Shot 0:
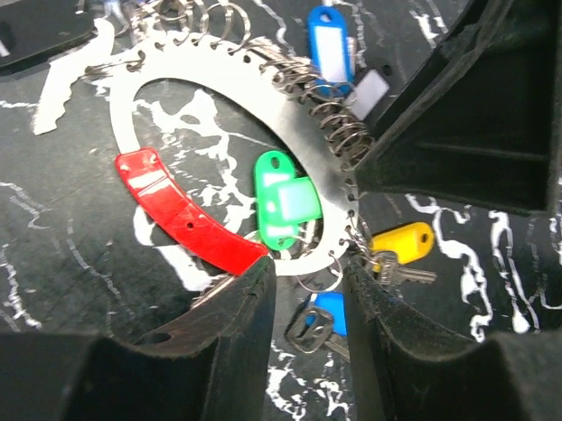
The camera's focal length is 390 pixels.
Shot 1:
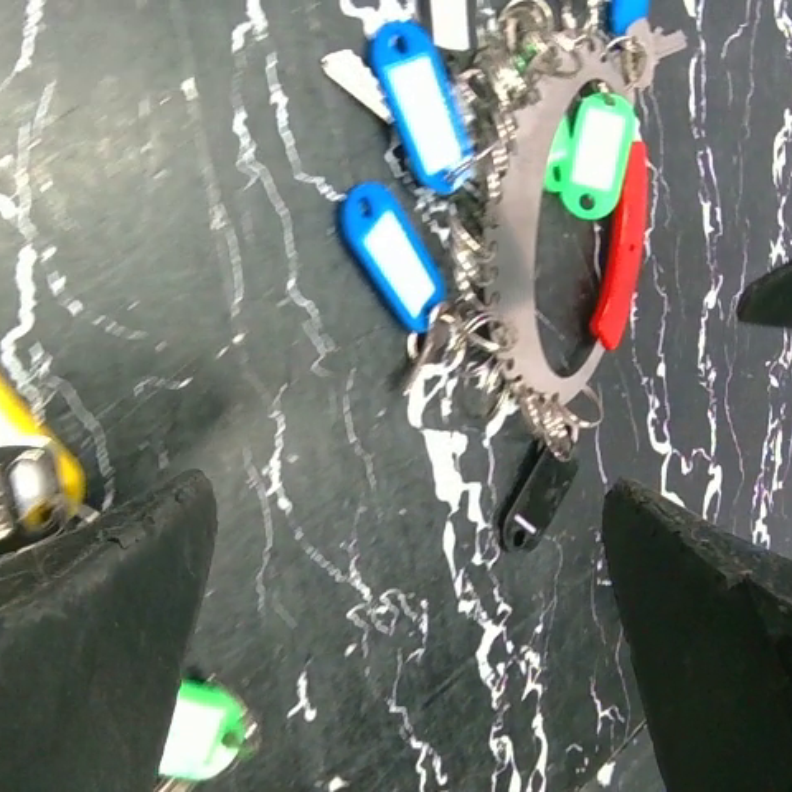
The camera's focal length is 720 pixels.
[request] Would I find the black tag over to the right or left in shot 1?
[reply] Right
